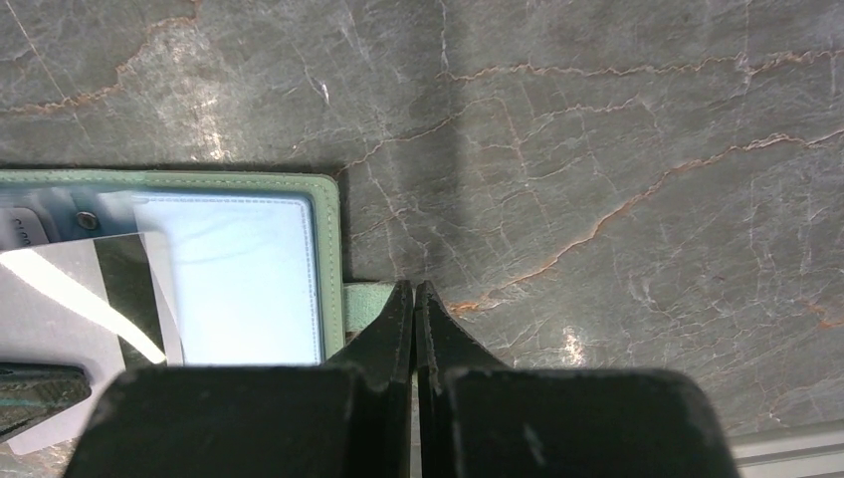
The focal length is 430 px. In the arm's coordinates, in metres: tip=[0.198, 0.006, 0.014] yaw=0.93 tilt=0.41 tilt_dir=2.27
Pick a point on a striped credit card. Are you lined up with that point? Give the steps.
Striped credit card: at (80, 299)
Going straight down, the gripper lands at: (412, 271)
Error right in the picture ≈ -0.107 m
Error up in the picture ≈ 0.006 m (measured parallel to the ground, though from here the point appears below the landing spot)
Picture right, in the arm's axes = (cos(yaw), sin(yaw)) = (cos(0.93), sin(0.93)) = (0.598, 0.802)
Picture up, in the arm's axes = (-sin(yaw), cos(yaw)) = (-0.802, 0.598)
Move = error right × picture right + error up × picture up = -0.107 × (0.598, 0.802) + 0.006 × (-0.802, 0.598) = (-0.069, -0.082) m
Target = tip + move = (0.198, 0.006) + (-0.069, -0.082) = (0.129, -0.076) m
Distance to move = √((-0.069)² + (-0.082)²) = 0.107 m
Lined up (within 0.02 m)? 0.107 ≥ 0.02, so no
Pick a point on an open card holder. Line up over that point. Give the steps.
Open card holder: at (239, 278)
Going straight down, the gripper lands at: (412, 271)
Error right in the picture ≈ -0.059 m
Error up in the picture ≈ 0.007 m
Picture right, in the arm's axes = (cos(yaw), sin(yaw)) = (cos(0.93), sin(0.93)) = (0.598, 0.802)
Picture up, in the arm's axes = (-sin(yaw), cos(yaw)) = (-0.802, 0.598)
Move = error right × picture right + error up × picture up = -0.059 × (0.598, 0.802) + 0.007 × (-0.802, 0.598) = (-0.041, -0.043) m
Target = tip + move = (0.198, 0.006) + (-0.041, -0.043) = (0.157, -0.037) m
Distance to move = √((-0.041)² + (-0.043)²) = 0.059 m
Lined up before moving (within 0.02 m)? 0.059 ≥ 0.02, so no
